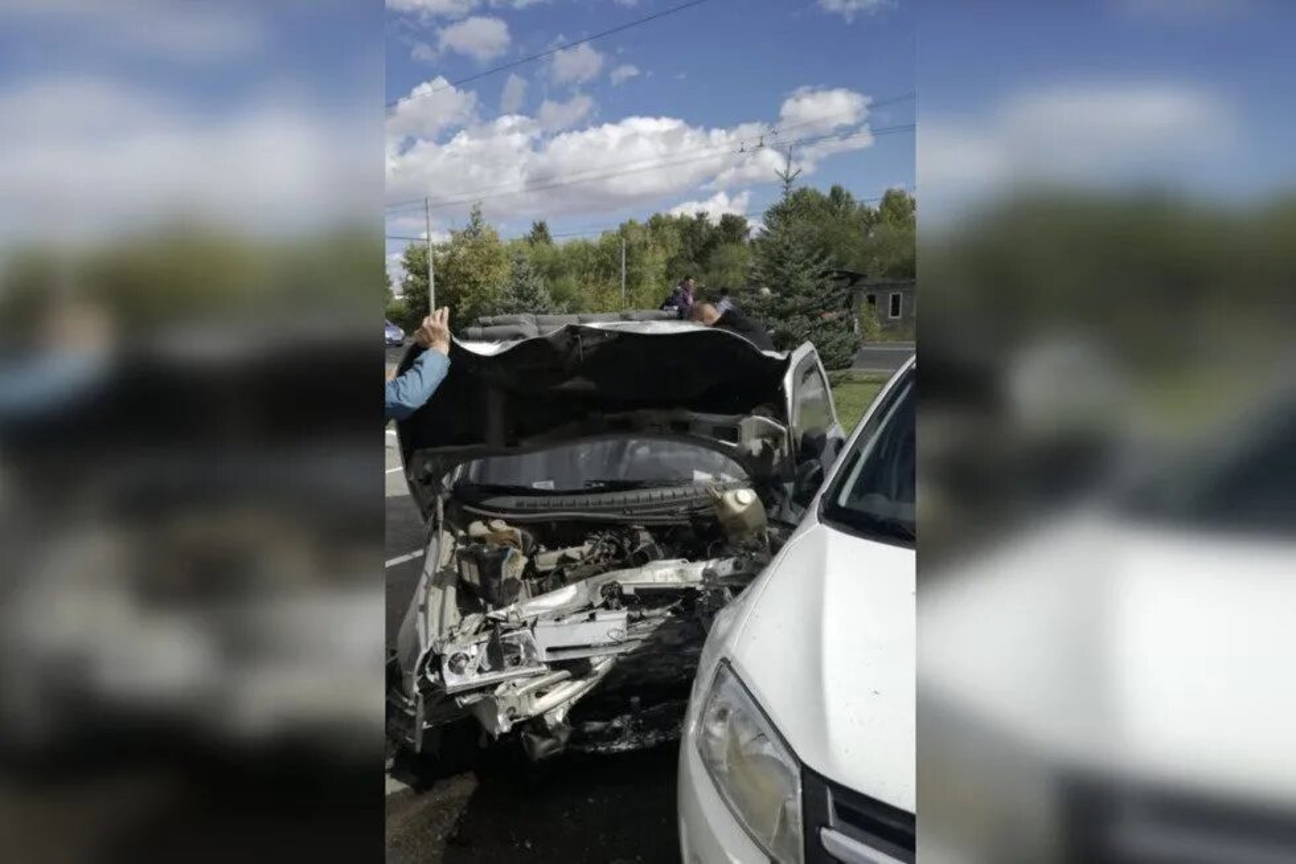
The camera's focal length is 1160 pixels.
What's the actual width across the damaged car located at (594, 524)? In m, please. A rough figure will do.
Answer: 1.9 m
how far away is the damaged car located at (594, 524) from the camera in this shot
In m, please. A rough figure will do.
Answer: 4.4 m
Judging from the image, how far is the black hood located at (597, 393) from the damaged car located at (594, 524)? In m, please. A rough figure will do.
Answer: 0.5 m
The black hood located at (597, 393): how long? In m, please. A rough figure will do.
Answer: 1.5 m
